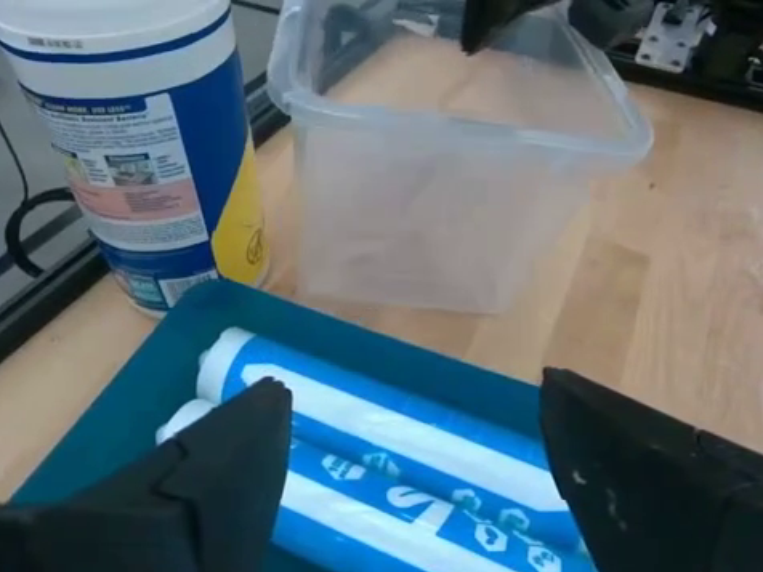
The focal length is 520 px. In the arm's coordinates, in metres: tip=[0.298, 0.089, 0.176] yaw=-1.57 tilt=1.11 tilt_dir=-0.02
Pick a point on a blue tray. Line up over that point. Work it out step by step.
Blue tray: at (121, 418)
Where the gripper would land: below the image
Error right in the image ≈ -0.124 m
Error up in the image ≈ 0.069 m
Image right, in the arm's axes = (cos(yaw), sin(yaw)) = (cos(-1.57), sin(-1.57)) = (0.001, -1.000)
Image up, in the arm's axes = (-sin(yaw), cos(yaw)) = (1.000, 0.001)
Move = error right × image right + error up × image up = -0.124 × (0.001, -1.000) + 0.069 × (1.000, 0.001) = (0.069, 0.124) m
New position = tip + move = (0.298, 0.089) + (0.069, 0.124) = (0.367, 0.213) m
Length of the move = √(0.069² + 0.124²) = 0.142 m
Already lined up (within 0.02 m)? 0.142 ≥ 0.02, so no
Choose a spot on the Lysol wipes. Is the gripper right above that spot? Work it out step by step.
Lysol wipes: at (143, 145)
Where the gripper would land: below the image
Error right in the image ≈ -0.120 m
Error up in the image ≈ 0.174 m
Image right, in the arm's axes = (cos(yaw), sin(yaw)) = (cos(-1.57), sin(-1.57)) = (0.001, -1.000)
Image up, in the arm's axes = (-sin(yaw), cos(yaw)) = (1.000, 0.001)
Move = error right × image right + error up × image up = -0.120 × (0.001, -1.000) + 0.174 × (1.000, 0.001) = (0.174, 0.120) m
New position = tip + move = (0.298, 0.089) + (0.174, 0.120) = (0.472, 0.209) m
Length of the move = √(0.174² + 0.120²) = 0.211 m
Lined up (within 0.02 m)? 0.211 ≥ 0.02, so no
